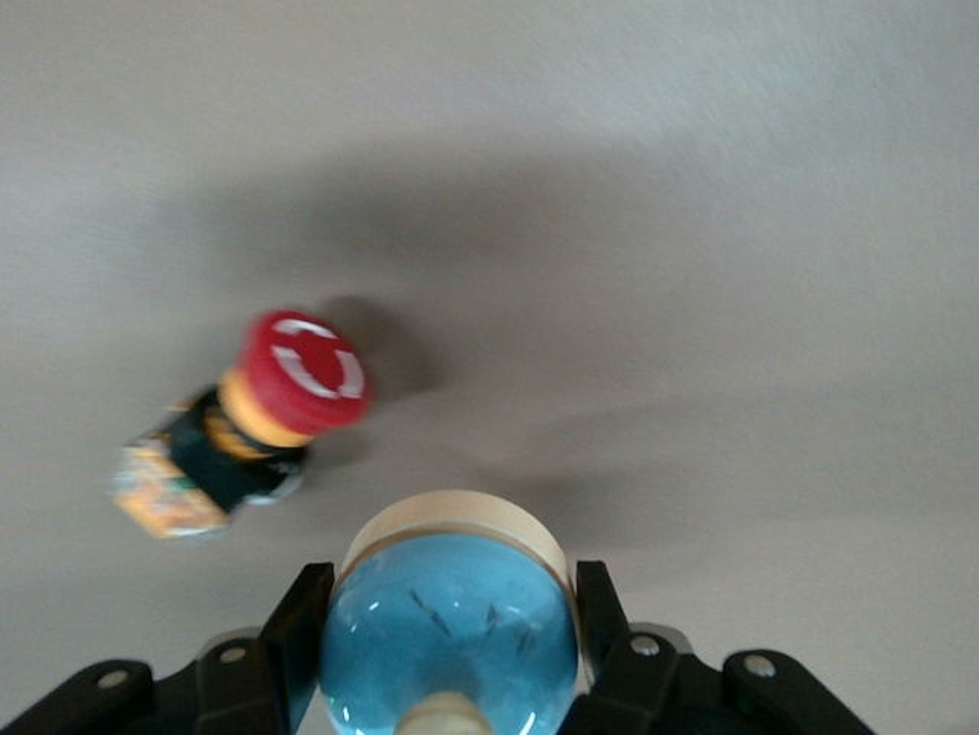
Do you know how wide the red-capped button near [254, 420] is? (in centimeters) 3.9
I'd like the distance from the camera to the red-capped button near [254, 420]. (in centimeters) 16.2
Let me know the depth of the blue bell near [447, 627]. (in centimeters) 11.4
